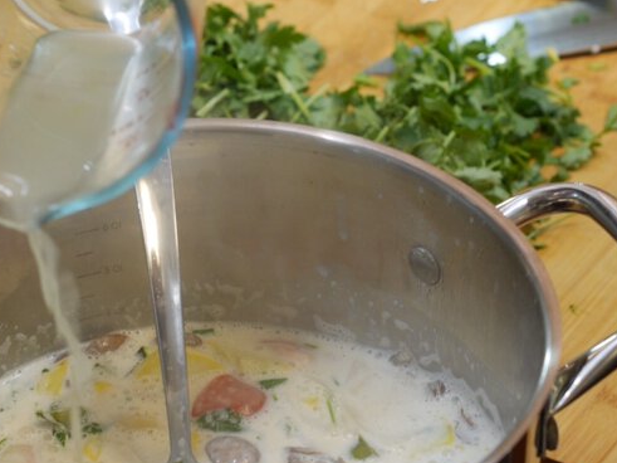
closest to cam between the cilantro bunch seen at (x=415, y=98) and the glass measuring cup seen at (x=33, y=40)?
the glass measuring cup
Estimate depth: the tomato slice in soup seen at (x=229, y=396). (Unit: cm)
83.4cm
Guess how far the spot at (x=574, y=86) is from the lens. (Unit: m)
0.987m
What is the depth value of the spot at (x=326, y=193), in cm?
82.1cm
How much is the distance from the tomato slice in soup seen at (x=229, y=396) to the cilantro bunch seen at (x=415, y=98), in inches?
7.2in
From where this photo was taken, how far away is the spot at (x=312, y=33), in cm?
102.7cm
